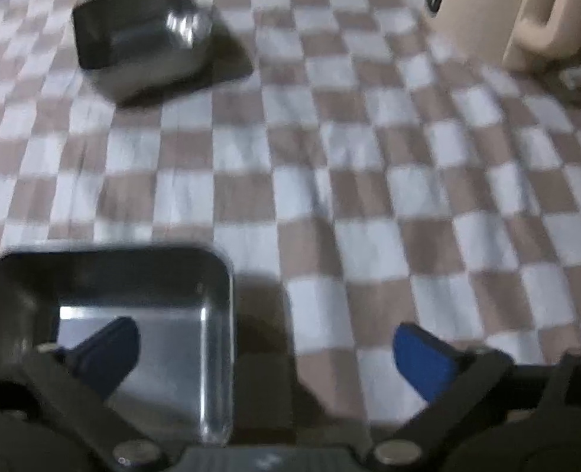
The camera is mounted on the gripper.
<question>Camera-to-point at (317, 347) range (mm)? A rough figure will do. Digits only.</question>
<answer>219</answer>
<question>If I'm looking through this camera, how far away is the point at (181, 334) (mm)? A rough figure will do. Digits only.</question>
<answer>221</answer>
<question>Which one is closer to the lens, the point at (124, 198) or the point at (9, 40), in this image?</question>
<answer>point at (124, 198)</answer>
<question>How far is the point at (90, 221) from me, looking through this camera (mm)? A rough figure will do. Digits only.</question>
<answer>254</answer>
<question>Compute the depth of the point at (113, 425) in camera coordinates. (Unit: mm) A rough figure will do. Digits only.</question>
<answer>60</answer>
